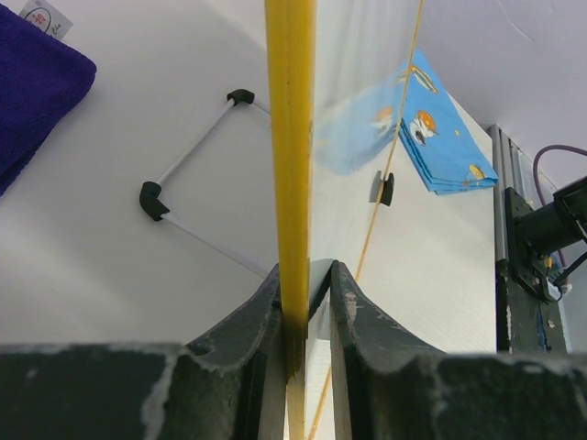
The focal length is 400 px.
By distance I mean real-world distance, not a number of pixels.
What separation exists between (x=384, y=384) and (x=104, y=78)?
0.293 meters

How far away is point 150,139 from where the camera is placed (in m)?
0.271

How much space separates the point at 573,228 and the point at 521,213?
96 millimetres

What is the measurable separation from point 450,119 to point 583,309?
355 mm

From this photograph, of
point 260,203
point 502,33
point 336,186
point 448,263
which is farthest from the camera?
point 502,33

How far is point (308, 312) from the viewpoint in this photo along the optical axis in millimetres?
103

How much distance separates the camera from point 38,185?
0.216 meters

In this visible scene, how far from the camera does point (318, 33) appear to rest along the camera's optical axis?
0.064m

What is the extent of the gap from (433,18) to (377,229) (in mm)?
514

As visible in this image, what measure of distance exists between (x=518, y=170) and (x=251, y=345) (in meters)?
0.769

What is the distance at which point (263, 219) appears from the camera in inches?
11.62

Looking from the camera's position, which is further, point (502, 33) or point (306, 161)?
point (502, 33)

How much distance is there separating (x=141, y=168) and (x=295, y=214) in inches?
8.09

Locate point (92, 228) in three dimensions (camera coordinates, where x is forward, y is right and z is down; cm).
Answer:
(22.1, -11.0, 0.5)

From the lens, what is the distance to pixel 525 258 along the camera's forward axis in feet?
1.680

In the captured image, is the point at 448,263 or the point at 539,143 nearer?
the point at 448,263

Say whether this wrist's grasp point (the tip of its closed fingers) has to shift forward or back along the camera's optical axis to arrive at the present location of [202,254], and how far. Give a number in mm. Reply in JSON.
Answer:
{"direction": "forward", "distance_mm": 103}

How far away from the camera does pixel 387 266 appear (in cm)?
35.3

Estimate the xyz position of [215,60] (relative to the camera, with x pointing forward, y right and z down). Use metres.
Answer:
(0.352, -0.069, -0.141)

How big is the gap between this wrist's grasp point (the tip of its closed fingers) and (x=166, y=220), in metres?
0.132

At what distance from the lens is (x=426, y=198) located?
17.99 inches

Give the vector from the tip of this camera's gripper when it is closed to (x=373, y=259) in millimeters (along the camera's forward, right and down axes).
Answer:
(197, 65, 16)

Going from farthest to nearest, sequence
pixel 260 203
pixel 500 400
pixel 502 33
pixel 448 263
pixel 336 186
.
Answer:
pixel 502 33
pixel 448 263
pixel 260 203
pixel 336 186
pixel 500 400

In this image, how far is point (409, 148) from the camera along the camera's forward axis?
1.587 feet

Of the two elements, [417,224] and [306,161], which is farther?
[417,224]

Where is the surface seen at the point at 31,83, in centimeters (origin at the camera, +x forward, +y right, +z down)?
(23.0, -14.8, -7.7)

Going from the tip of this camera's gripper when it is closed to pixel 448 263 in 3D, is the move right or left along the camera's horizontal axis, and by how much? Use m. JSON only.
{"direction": "right", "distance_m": 0.159}
